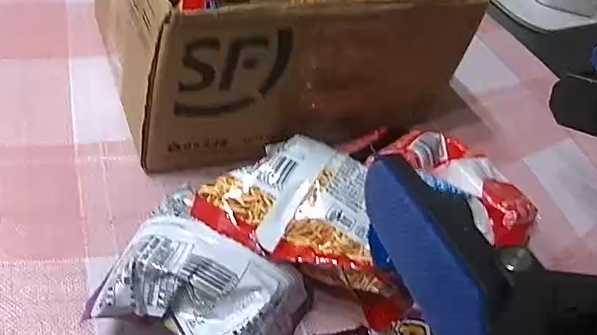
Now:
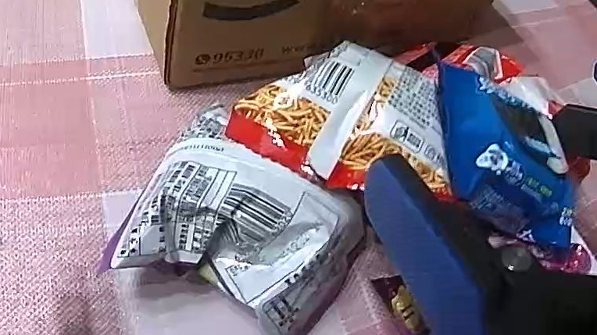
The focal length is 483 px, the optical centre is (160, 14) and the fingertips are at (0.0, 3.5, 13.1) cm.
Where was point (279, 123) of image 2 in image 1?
[233, 206]
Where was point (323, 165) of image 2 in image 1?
[269, 240]
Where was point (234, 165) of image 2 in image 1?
[193, 239]
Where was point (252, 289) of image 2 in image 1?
out of view
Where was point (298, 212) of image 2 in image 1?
[243, 277]
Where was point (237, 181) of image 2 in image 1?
[194, 252]
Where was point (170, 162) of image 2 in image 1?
[141, 235]
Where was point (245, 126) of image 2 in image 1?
[205, 207]
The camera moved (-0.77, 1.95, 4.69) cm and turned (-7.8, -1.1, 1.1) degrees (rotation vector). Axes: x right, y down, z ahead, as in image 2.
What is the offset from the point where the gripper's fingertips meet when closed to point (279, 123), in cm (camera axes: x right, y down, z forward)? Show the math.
In image 1: (233, 206)
Lens distortion: significant, but it mostly cancels in the depth
With the camera's turn undone = (233, 206) rotated by (7.8, 1.1, -1.1) degrees = (242, 132)
Parallax in x = 242 - 279 = -37 px
Pixels from centre = 242 - 160 = 82 px
Depth = (focal length × move right - pixels from centre × move ahead) / parallax = (483 × (-0.77) - 82 × 4.69) / (-37) = (-371.91 - 384.58) / (-37) = -756.49 / (-37) = 20.4 cm
Right of the camera ≈ 5.2 cm
Down from the camera ≈ 4.9 cm
Offset = (right, down, depth) - fingertips = (5.2, 4.9, 20.4) - (0.0, 3.5, 13.1) = (5.2, 1.4, 7.3) cm
Between the fingers? no
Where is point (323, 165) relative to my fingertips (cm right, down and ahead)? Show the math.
In image 1: (269, 240)
Lens distortion: significant, but it mostly cancels in the depth
With the camera's turn undone = (269, 240) rotated by (7.8, 1.1, -1.1) degrees = (276, 163)
Parallax in x = 276 - 323 = -47 px
Pixels from centre = 276 - 160 = 116 px
Depth = (focal length × move right - pixels from centre × move ahead) / parallax = (483 × (-0.77) - 116 × 4.69) / (-47) = (-371.91 - 544.04) / (-47) = -915.95 / (-47) = 19.5 cm
Right of the camera ≈ 7.1 cm
Down from the camera ≈ 6.6 cm
Offset = (right, down, depth) - fingertips = (7.1, 6.6, 19.5) - (0.0, 3.5, 13.1) = (7.1, 3.1, 6.4) cm
Between the fingers? no
